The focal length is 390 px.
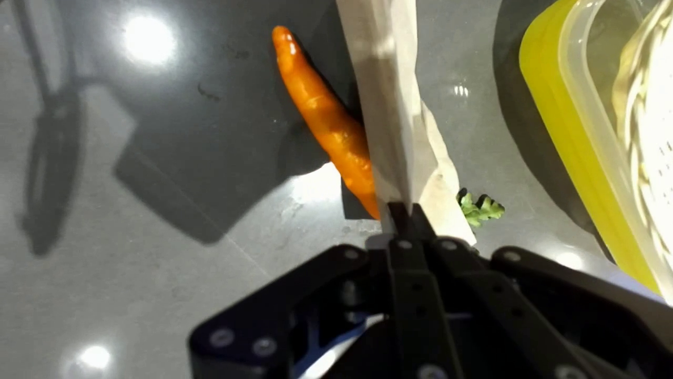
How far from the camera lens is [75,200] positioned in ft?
0.818

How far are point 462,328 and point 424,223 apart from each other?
0.189ft

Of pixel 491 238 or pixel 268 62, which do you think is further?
pixel 491 238

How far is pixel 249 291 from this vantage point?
0.283 meters

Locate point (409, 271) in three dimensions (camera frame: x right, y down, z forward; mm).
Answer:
(19, 22, 104)

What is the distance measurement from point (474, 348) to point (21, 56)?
278 mm

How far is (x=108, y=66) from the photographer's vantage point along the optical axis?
231 mm

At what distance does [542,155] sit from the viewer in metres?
0.284

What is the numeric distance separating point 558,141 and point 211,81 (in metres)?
0.231

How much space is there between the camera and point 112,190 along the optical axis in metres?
0.250

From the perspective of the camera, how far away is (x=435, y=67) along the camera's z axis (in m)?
0.256

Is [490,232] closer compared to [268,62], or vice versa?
[268,62]

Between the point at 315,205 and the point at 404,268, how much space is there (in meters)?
0.166

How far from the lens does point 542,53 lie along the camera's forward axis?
0.714ft

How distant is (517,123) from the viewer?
0.275 m

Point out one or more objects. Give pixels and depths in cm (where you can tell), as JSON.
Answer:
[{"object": "brown paper", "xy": [384, 111]}, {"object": "orange carrot", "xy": [328, 118], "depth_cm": 23.0}]

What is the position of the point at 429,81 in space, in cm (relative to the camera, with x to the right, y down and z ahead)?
(6.1, -7.3, 25.8)

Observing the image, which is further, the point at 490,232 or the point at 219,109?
the point at 490,232
